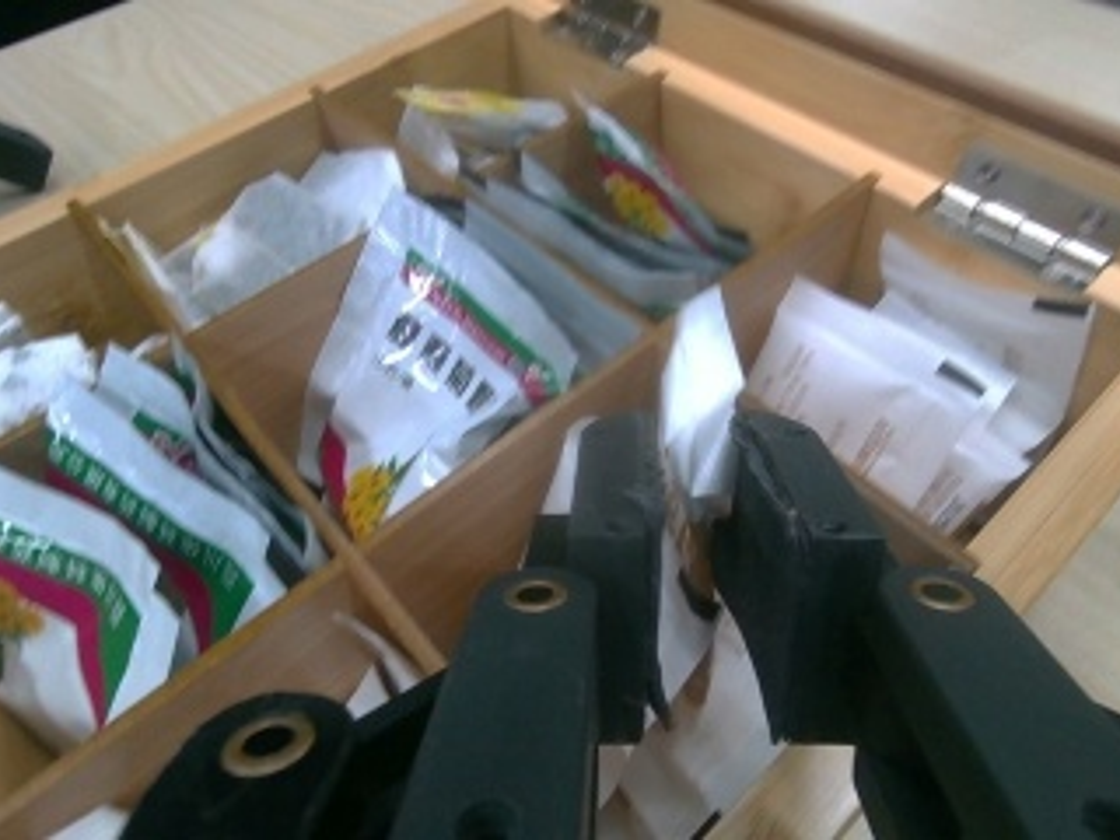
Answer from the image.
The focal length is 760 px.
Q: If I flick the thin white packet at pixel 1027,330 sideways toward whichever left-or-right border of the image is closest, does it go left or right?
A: Right.
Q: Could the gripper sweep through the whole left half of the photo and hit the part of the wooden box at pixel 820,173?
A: No.
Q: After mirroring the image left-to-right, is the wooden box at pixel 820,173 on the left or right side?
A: Left.
